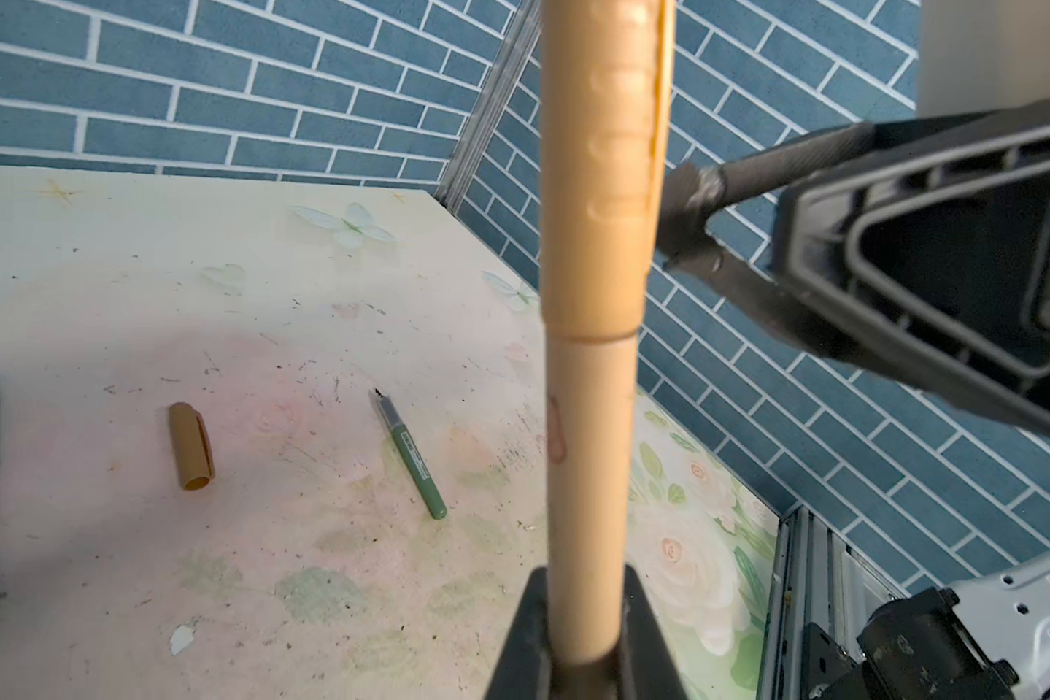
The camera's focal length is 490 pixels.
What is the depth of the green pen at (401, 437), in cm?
41.1
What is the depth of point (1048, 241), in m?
0.10
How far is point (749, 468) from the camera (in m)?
0.73
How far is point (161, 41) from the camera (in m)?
0.43
